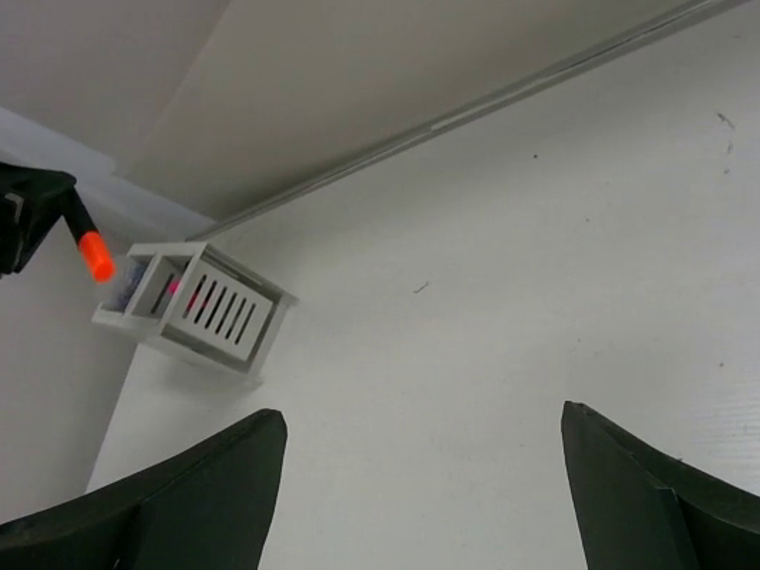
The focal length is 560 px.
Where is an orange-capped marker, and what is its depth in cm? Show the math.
Location: (93, 248)
Edge pixels: (85, 234), (108, 279)
Apparent span = √((108 - 85)² + (279 - 234)²) = 51 px
True span ≈ 4.1 cm
Depth = focal length · true span / apparent span = 560 · 4.1 / 51 = 45.0 cm
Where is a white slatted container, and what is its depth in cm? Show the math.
Location: (198, 306)
Edge pixels: (134, 276), (275, 333)
Apparent span = √((275 - 134)² + (333 - 276)²) = 152 px
True span ≈ 16.7 cm
Depth = focal length · true span / apparent span = 560 · 16.7 / 152 = 61.5 cm
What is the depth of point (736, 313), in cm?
36.7
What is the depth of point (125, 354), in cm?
92.3
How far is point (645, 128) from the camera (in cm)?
47.2
